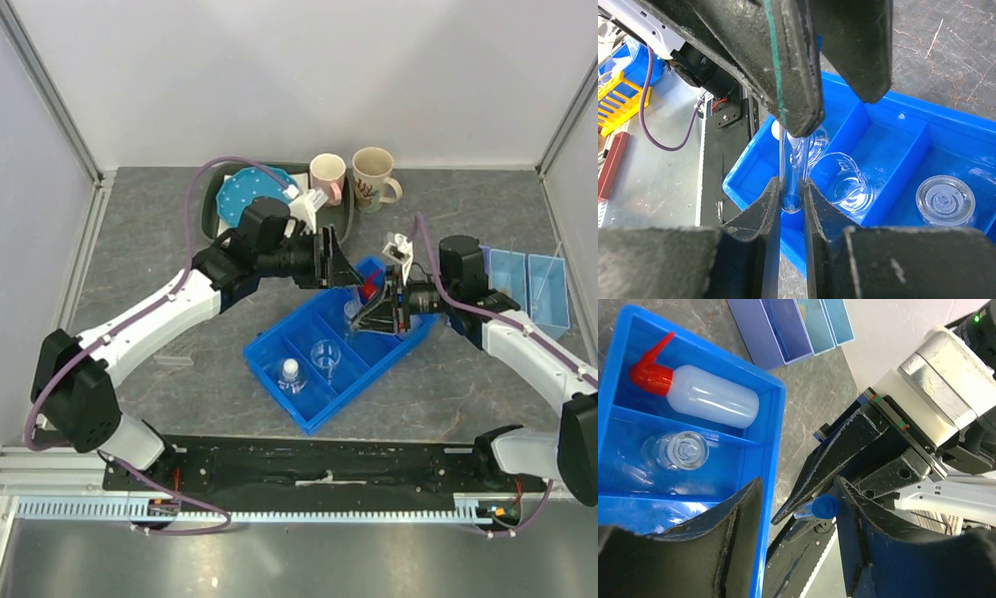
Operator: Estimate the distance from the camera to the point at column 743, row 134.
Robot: Depth: 464 mm.
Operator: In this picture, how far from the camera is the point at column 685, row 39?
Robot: Somewhere near 82 mm.
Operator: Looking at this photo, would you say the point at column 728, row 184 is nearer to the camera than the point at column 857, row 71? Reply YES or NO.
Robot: NO
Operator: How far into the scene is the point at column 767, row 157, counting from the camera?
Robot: The camera is 341 mm from the point at column 767, row 157.
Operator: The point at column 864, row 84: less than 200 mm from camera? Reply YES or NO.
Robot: YES
